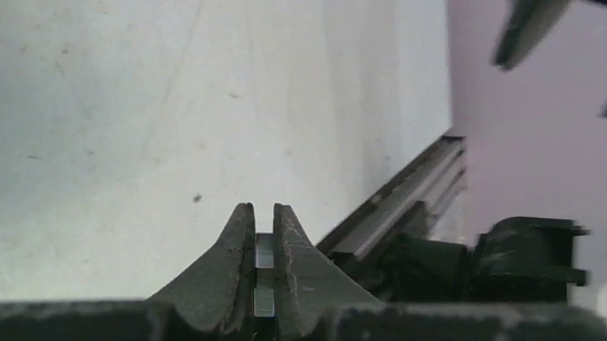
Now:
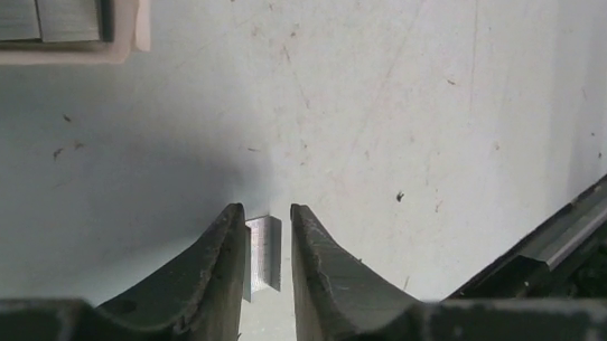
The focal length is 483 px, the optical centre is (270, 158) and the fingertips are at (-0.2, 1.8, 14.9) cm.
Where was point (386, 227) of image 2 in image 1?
[187, 227]
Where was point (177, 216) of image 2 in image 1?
out of view
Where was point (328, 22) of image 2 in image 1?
[101, 42]
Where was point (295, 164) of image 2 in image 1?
[82, 171]
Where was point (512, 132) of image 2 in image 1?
[300, 139]
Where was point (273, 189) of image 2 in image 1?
[62, 195]
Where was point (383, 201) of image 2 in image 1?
[181, 203]
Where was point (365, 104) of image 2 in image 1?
[149, 115]
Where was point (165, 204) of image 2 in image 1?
out of view
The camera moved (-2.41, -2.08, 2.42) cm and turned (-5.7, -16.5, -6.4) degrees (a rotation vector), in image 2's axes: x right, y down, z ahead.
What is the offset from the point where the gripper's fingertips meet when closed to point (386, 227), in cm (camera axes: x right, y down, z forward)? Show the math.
Same point in image 1: (187, 227)
Lens distortion: small
With the camera's turn undone = (187, 227) rotated by (5.7, 16.5, 6.4) degrees = (323, 176)
Shift in x = 323 - 386 = -63 px
Pixels from centre = 323 - 270 = 53 px
Depth = (focal length * move right - pixels from centre * move ahead) / shift = (483 * (-2.41) - 53 * 2.42) / (-63) = (-1164.03 - 128.26) / (-63) = -1292.29 / (-63) = 20.5 cm
Right of the camera = (x - centre x) * depth / focal length = (386 - 270) * 20.5 / 483 = 4.9 cm
Down from the camera = (y - centre y) * depth / focal length = (227 - 158) * 20.5 / 483 = 2.9 cm
Offset = (right, down, depth) - fingertips = (4.9, 2.9, 20.5) - (-0.2, 1.8, 14.9) = (5.1, 1.1, 5.6) cm
If I closed now, would that point be between the fingertips? no
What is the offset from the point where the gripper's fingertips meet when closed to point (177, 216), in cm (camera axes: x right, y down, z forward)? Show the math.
Same point in image 1: out of view, so can't triangulate
Depth by eye: about 14.0 cm
Right of the camera = (x - centre x) * depth / focal length = (177 - 270) * 14.0 / 483 = -2.7 cm
Down from the camera = (y - centre y) * depth / focal length = (216 - 158) * 14.0 / 483 = 1.7 cm
Offset = (right, down, depth) - fingertips = (-2.7, 1.7, 14.0) - (-0.2, 1.8, 14.9) = (-2.5, -0.1, -0.9) cm
If I closed now, would that point be between the fingertips? maybe
